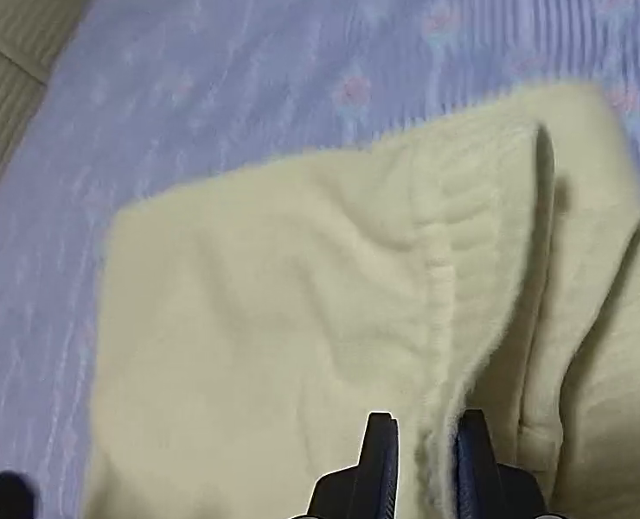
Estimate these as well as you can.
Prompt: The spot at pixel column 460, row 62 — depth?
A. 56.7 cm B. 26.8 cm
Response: B.

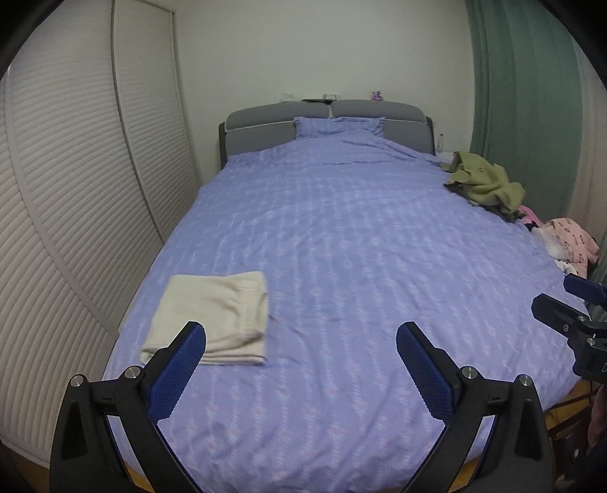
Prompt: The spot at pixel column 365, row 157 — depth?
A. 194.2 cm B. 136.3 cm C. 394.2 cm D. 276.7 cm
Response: B.

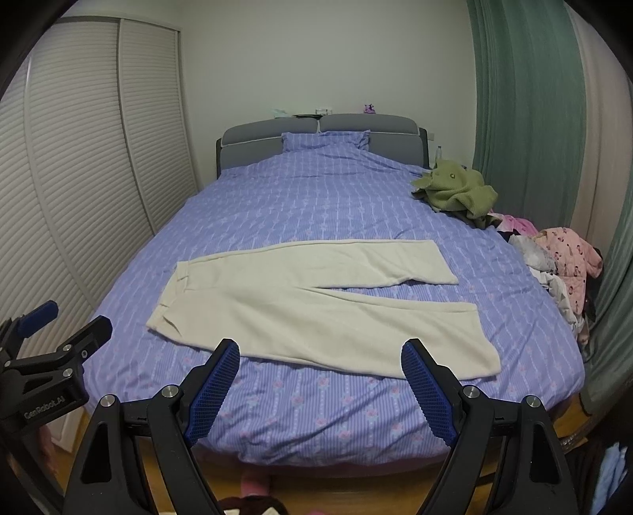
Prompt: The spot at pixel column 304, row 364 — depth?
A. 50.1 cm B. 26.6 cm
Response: A.

